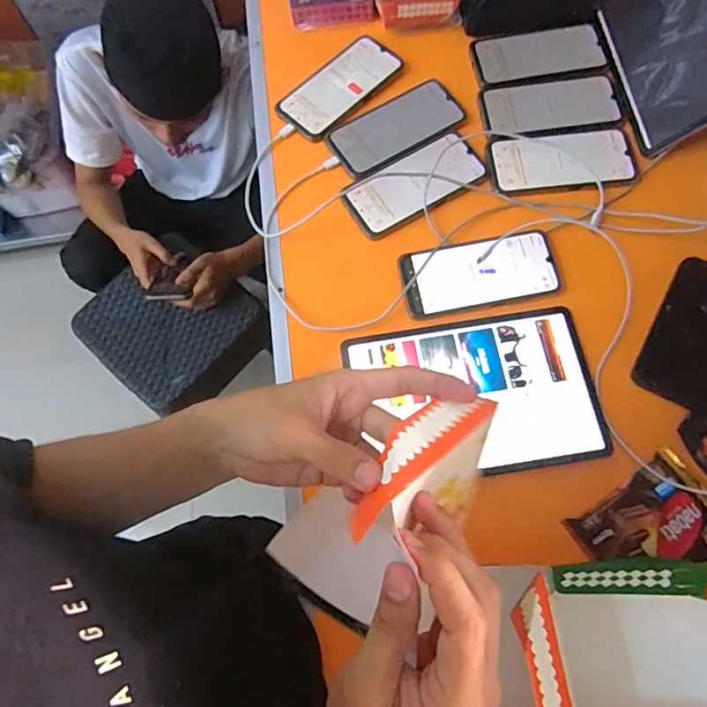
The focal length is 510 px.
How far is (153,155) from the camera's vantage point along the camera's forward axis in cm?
110.8

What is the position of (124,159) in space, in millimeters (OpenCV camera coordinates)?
(-624, -530, 1381)

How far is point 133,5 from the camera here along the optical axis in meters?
0.672

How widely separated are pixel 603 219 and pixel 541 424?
0.255 metres

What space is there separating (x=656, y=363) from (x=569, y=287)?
0.385 feet

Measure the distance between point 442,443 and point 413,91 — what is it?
21.16 inches

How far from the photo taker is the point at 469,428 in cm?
29.3

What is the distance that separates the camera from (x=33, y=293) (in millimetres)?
1542

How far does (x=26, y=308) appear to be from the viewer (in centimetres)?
154.8

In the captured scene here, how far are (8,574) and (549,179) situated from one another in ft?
2.021

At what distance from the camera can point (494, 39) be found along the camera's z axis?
666 millimetres

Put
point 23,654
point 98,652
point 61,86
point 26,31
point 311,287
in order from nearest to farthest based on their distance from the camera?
point 23,654, point 98,652, point 311,287, point 61,86, point 26,31

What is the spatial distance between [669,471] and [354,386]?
354mm

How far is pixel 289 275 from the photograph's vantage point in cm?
58.3

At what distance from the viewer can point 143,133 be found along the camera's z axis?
3.387 feet

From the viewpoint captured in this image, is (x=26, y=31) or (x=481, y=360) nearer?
(x=481, y=360)

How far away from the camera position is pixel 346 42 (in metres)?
0.694

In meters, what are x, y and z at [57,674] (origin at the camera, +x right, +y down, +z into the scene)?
(-0.112, 0.121, 0.191)

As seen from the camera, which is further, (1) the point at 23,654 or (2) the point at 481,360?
(2) the point at 481,360

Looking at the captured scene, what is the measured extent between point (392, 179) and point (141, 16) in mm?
422

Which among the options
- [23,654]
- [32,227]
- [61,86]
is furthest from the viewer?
[32,227]

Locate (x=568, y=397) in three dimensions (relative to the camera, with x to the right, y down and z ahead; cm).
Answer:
(21.8, 4.4, 51.5)

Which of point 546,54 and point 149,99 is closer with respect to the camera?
point 546,54
